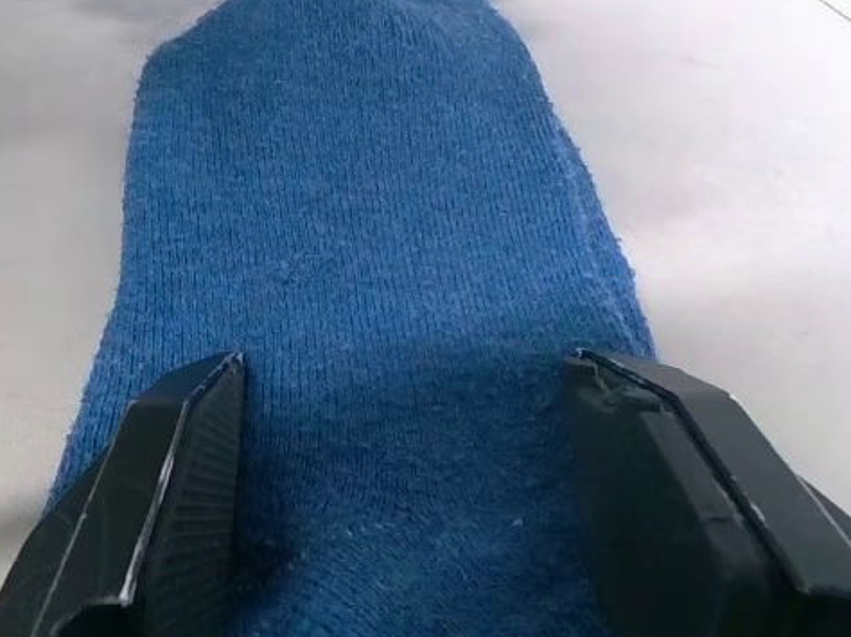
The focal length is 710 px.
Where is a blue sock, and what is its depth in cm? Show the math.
Position in the image: (361, 209)
Edges: (107, 327), (650, 346)
Span in the image = √((650 − 107)² + (346 − 327)²) = 543 px
Real span ≈ 8.2 cm
Depth = focal length × real span / span in the image = 710 × 8.2 / 543 = 10.7 cm
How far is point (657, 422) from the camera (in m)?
0.072
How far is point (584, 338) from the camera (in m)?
0.103
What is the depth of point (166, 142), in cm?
12.9
